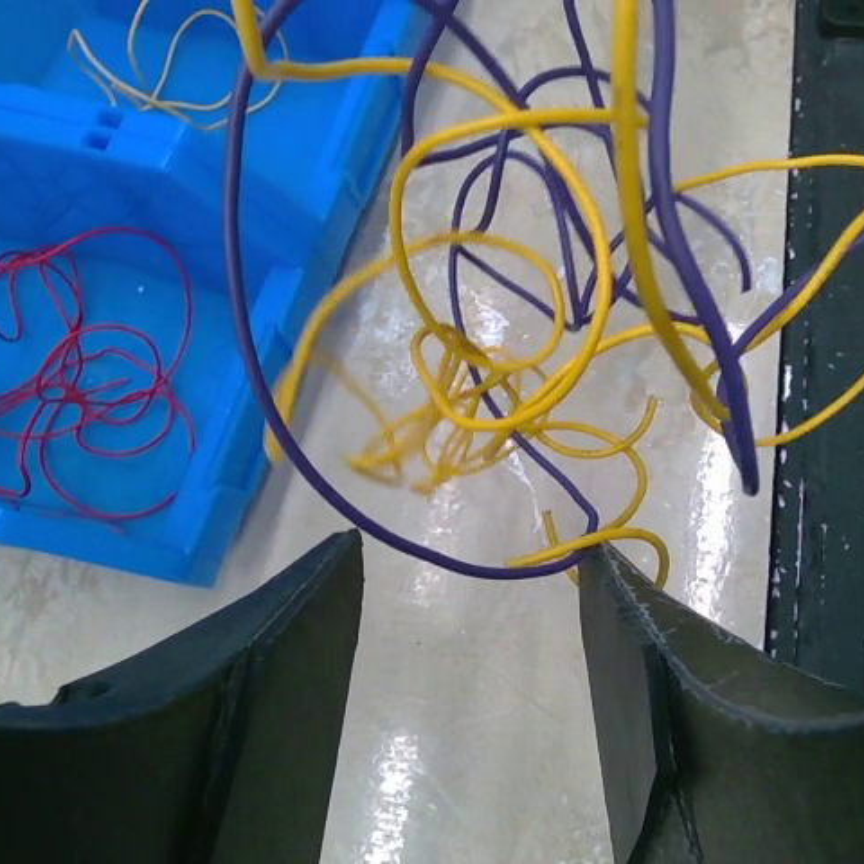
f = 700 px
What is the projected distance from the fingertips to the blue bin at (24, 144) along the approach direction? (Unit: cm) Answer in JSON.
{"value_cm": 18.4}
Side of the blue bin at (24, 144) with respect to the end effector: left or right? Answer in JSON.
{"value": "left"}
